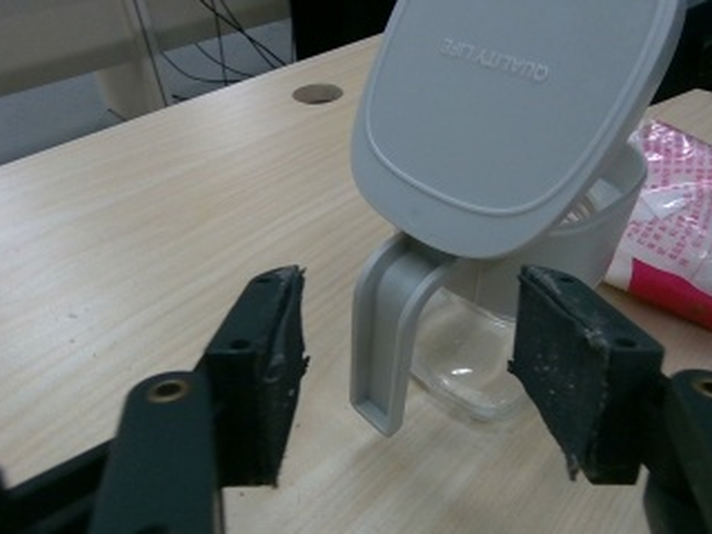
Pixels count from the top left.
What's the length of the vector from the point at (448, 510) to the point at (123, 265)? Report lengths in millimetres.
~221 millimetres
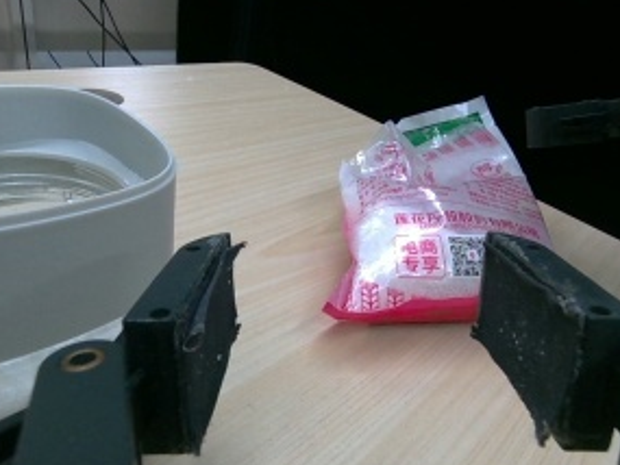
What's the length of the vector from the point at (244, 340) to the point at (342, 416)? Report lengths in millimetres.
~57 millimetres
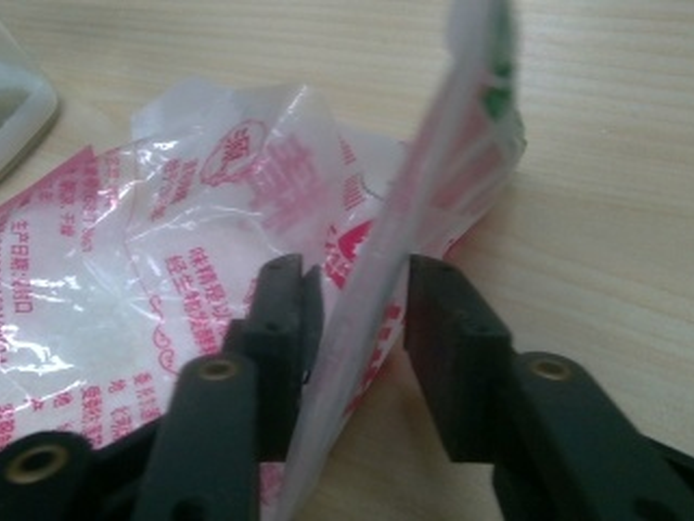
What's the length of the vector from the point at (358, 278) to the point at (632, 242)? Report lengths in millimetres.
~88 millimetres
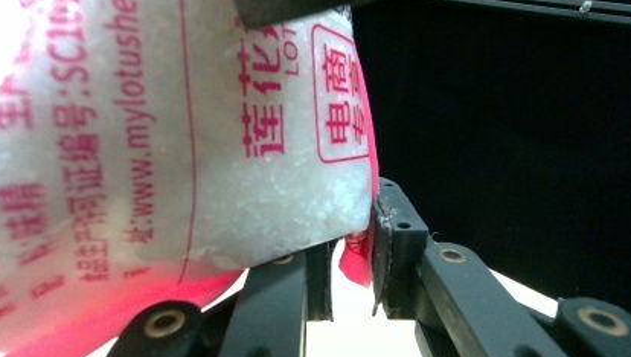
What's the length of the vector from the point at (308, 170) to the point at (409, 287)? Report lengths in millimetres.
~39 millimetres
